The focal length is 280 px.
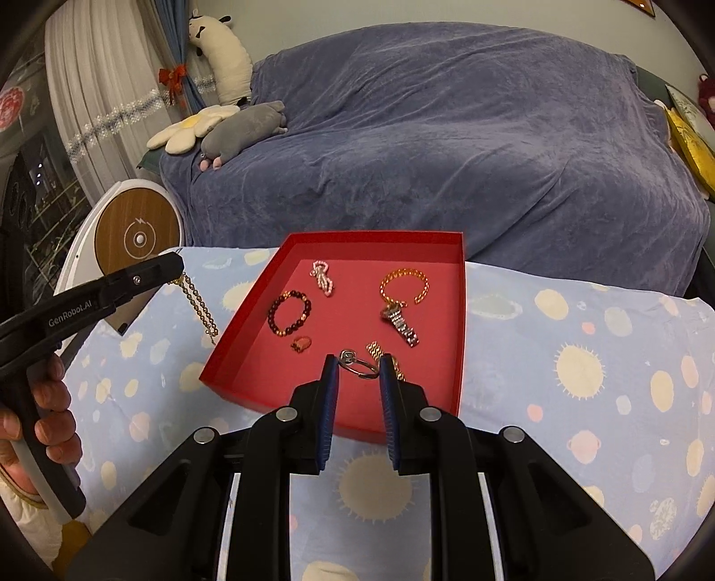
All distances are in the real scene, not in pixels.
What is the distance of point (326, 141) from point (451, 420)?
1.00 m

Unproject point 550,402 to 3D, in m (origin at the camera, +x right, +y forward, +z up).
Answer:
(0.181, 0.196, -0.106)

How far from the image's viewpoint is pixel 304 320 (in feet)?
1.07

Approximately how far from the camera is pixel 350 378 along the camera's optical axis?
263 mm

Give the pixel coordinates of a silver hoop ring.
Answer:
[358, 365]

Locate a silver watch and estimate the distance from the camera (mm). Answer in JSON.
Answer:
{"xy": [400, 324], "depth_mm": 283}

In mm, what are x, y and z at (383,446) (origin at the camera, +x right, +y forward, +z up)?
(22, 209, -134)

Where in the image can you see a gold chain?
(197, 304)

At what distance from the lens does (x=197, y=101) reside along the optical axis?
3.856 feet

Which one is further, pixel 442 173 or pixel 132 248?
pixel 132 248

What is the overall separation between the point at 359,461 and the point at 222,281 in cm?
35.3

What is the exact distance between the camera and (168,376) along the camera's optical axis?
0.30 m

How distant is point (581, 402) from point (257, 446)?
0.28 metres

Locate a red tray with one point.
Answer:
[459, 313]

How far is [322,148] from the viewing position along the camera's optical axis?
0.84 m

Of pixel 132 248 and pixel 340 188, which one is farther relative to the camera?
pixel 132 248

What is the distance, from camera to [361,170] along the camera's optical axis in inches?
28.82

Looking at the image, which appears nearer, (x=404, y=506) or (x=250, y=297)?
(x=404, y=506)

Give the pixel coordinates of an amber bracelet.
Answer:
(405, 284)

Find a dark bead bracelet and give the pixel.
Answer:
[289,313]

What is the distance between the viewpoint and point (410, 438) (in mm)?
70

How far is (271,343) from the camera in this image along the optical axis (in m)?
0.31

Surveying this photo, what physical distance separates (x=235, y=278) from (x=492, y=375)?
1.276ft
